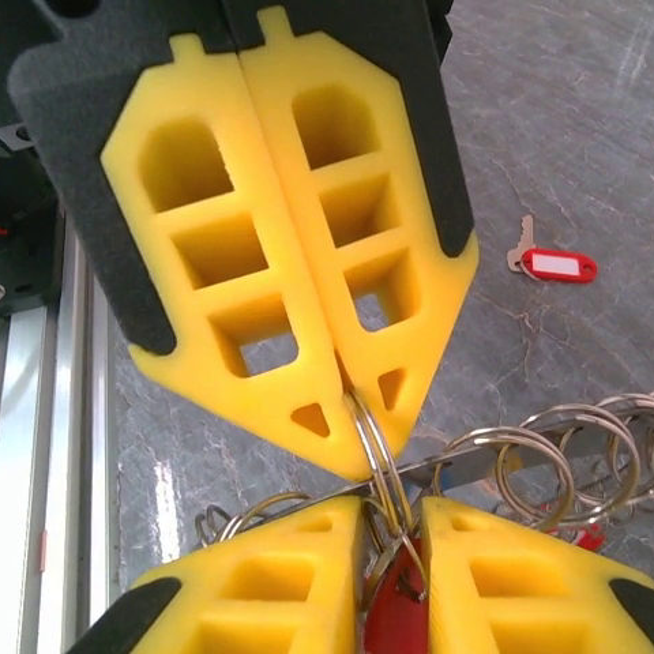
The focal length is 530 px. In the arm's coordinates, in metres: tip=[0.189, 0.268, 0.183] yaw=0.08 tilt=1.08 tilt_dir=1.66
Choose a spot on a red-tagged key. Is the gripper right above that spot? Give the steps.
Red-tagged key: pixel (544, 265)
Where the gripper would land: (395, 522)
Offset right in the image ~ 0.092 m
Offset up in the image ~ 0.203 m
Image right, in the arm's axes = (cos(yaw), sin(yaw)) = (cos(0.08), sin(0.08)) = (0.997, 0.080)
Image up, in the arm's axes = (-sin(yaw), cos(yaw)) = (-0.080, 0.997)
Move = offset right * image right + offset up * image up = 0.092 * (0.997, 0.080) + 0.203 * (-0.080, 0.997) = (0.075, 0.210) m
New position = tip + move = (0.189, 0.268) + (0.075, 0.210) = (0.264, 0.478) m
Distance to move = sqrt(0.075**2 + 0.210**2) = 0.223 m
Lined up (within 0.02 m)? 0.223 >= 0.02, so no
